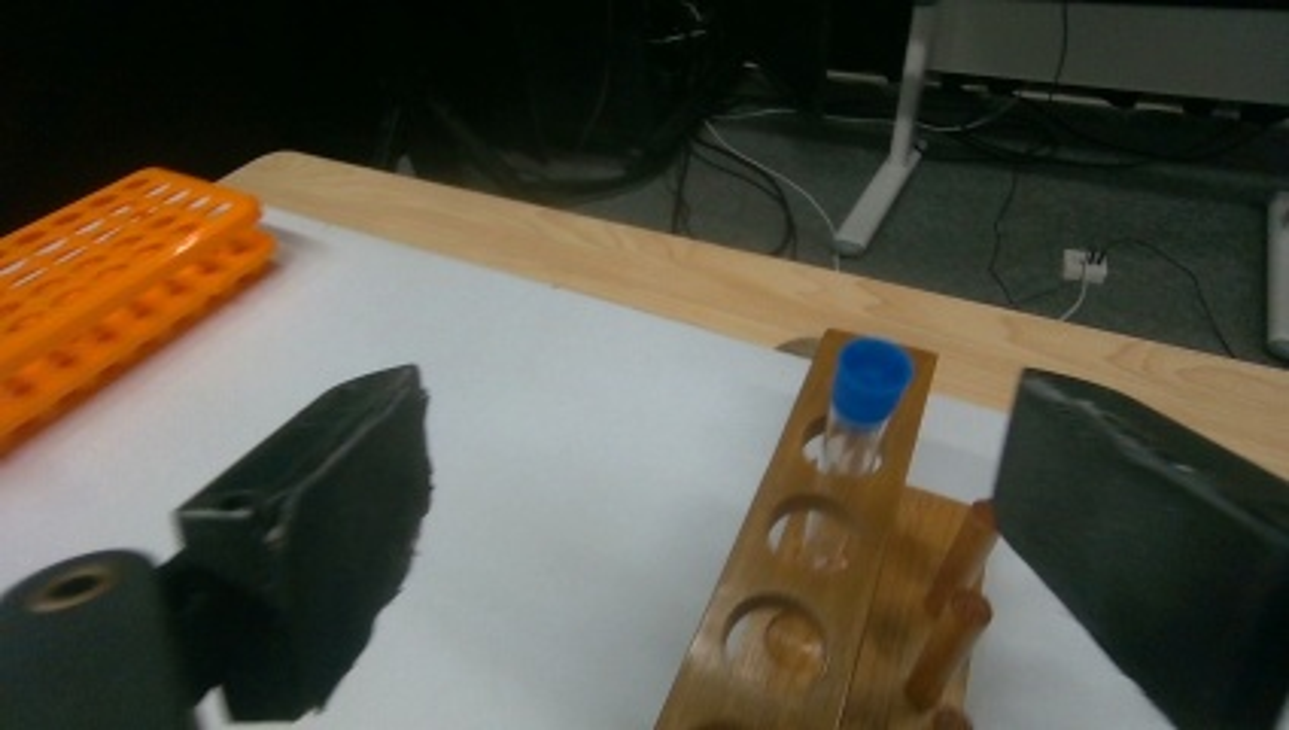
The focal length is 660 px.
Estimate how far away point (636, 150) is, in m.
1.650
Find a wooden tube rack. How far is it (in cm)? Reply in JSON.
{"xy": [816, 625], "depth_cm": 14.8}
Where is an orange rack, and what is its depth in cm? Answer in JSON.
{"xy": [123, 266], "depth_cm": 36.5}
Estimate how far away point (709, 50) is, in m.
1.805
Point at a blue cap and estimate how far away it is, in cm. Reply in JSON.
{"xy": [874, 366], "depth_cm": 14.8}
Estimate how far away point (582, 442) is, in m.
0.303
